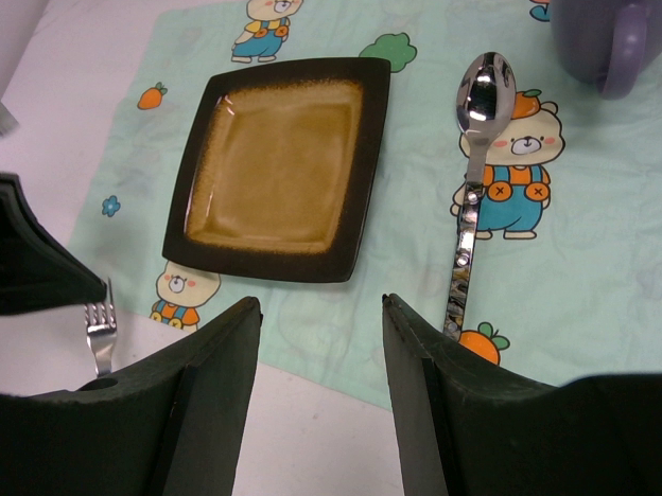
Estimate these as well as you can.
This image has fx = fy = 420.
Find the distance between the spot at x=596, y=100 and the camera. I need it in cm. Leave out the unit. 28.7
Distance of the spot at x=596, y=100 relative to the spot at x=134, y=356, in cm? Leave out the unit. 43.8
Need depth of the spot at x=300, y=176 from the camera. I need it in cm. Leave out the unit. 36.5
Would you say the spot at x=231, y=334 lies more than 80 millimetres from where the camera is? Yes
